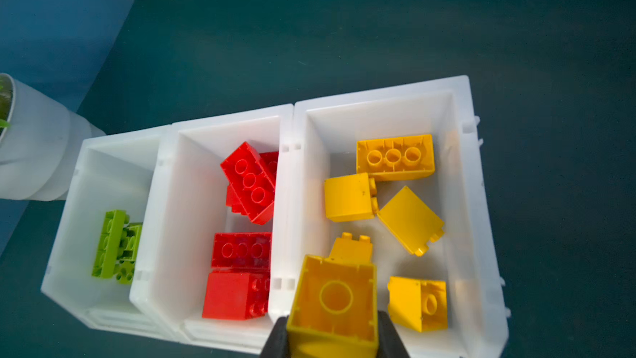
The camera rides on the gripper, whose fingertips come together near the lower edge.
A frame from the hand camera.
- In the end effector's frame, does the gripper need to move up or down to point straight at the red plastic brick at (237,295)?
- Down
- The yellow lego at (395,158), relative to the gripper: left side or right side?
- Right
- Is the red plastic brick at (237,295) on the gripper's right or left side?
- Left
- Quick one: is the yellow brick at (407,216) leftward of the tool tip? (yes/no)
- No
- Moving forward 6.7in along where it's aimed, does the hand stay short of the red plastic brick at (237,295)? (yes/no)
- No
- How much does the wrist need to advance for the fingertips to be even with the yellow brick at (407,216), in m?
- Approx. 0.096m
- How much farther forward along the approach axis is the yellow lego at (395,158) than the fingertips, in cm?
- Approx. 14.0cm
